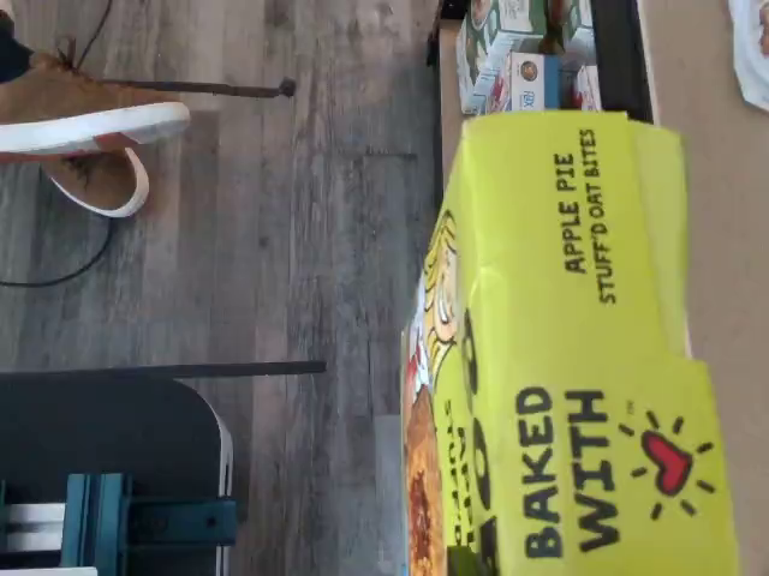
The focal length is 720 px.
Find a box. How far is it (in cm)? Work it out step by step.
Location: (526, 84)
Edge pixels: (494, 83), (559, 83)
Size in pixels = 559 - 494 = 65 px
Real size ≈ 8.9 cm
Distance from the camera = focal length · real size / size in pixels = 720 · 8.9 / 65 = 98.6 cm
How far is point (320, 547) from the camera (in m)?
0.989
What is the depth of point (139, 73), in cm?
119.3
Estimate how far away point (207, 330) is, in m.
1.069
